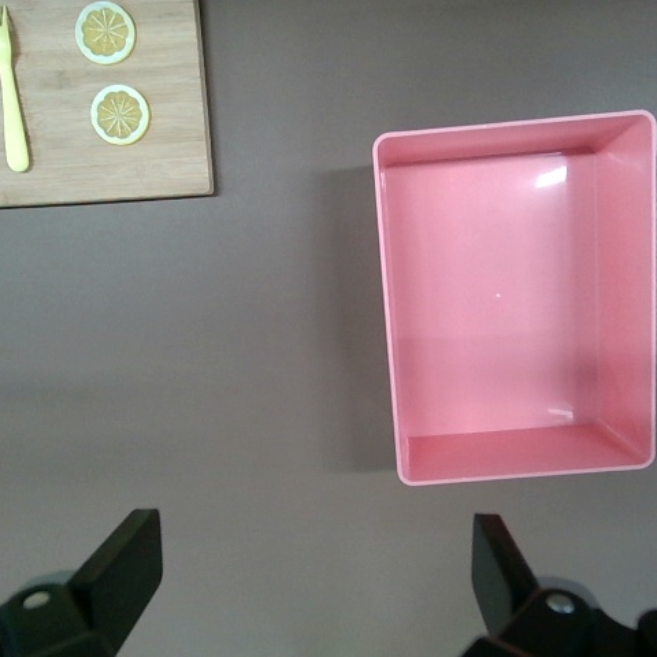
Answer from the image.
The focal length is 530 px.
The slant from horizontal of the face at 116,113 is 1°.
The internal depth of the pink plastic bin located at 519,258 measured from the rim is 0.098 m.
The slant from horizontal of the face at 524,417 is 0°.
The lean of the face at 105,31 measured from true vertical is 89°.
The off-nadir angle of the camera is 10°.
